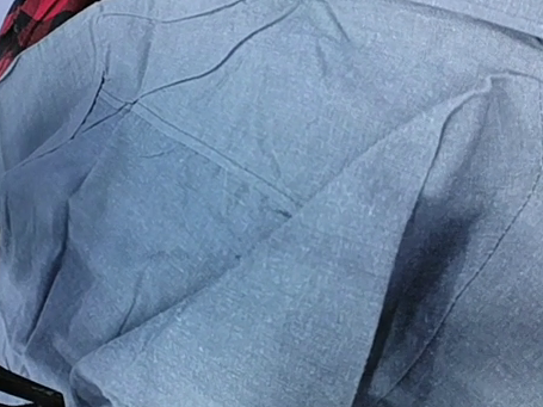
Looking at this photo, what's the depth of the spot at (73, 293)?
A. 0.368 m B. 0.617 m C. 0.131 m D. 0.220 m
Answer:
D. 0.220 m
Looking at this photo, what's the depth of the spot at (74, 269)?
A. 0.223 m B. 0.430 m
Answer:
A. 0.223 m
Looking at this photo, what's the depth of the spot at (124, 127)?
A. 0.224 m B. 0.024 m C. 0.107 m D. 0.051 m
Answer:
A. 0.224 m
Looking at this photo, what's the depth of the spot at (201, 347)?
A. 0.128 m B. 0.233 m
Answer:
A. 0.128 m
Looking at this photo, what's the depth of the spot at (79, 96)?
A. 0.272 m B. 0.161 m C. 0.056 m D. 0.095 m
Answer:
A. 0.272 m
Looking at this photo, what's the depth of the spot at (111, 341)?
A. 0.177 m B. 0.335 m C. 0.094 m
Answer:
A. 0.177 m
